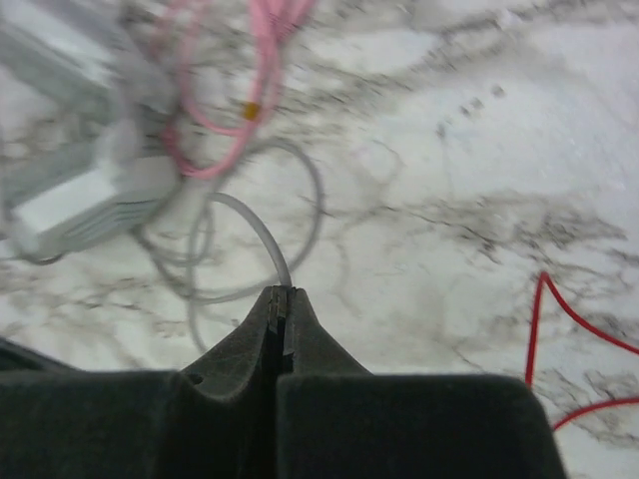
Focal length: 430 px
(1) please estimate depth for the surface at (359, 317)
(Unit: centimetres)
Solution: 29.0 centimetres.
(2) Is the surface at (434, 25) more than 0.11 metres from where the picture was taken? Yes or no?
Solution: Yes.
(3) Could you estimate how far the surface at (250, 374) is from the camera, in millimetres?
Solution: 74 millimetres.
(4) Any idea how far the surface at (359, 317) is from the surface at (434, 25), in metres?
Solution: 0.183 metres.
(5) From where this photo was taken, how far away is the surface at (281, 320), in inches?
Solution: 4.2 inches.
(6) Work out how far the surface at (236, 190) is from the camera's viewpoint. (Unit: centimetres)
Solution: 30.7 centimetres.
